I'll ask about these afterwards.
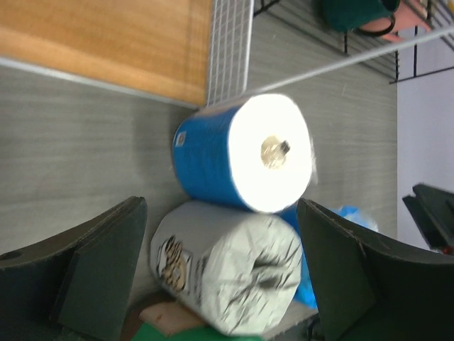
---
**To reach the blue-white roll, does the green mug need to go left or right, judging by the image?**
Left.

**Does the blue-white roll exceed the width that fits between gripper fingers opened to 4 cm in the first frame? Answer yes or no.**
Yes.

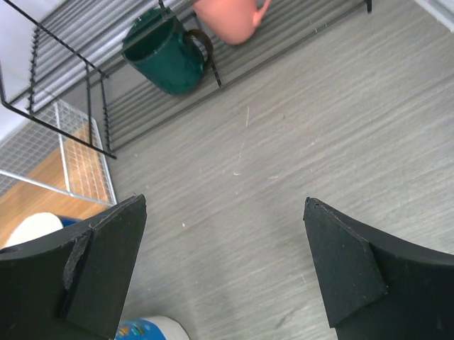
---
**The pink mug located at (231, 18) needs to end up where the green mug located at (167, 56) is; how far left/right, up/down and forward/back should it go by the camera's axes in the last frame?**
Left by 8.1 cm, down by 5.0 cm, back by 0.2 cm.

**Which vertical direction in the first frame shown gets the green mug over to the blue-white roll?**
Down.

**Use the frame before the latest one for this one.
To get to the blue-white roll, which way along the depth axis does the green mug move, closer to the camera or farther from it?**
Closer.

